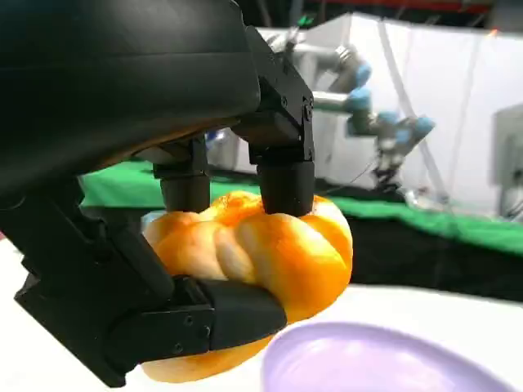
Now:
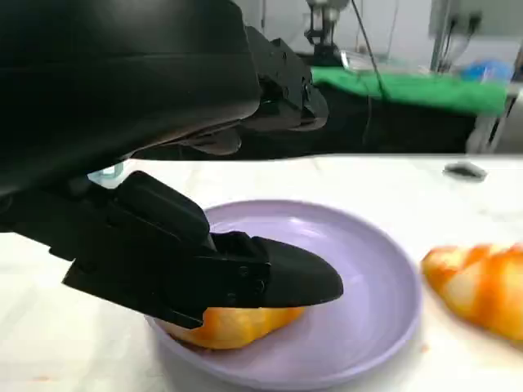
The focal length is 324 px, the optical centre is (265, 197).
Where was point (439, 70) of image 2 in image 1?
[507, 218]
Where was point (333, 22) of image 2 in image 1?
[398, 165]
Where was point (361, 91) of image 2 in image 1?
[431, 229]
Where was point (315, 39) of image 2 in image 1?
[380, 177]
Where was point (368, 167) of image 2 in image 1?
[448, 306]
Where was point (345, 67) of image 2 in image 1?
[409, 204]
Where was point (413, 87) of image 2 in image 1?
[485, 232]
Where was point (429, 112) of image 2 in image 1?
[506, 258]
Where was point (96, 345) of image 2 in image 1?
out of view
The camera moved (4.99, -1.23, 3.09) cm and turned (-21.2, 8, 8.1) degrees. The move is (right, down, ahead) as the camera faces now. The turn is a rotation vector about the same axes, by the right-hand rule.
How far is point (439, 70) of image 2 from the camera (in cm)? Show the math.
Same point in image 1: (507, 218)
Lens distortion: small
Without the rotation = (507, 218) rotated by (21.2, -8, -8.1) degrees = (447, 67)
Shift in x = 447 - 439 = 8 px, too small to triangulate
Depth ≈ 115.1 cm
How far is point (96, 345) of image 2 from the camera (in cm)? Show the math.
Same point in image 1: out of view, so can't triangulate
Depth ≈ 19.8 cm
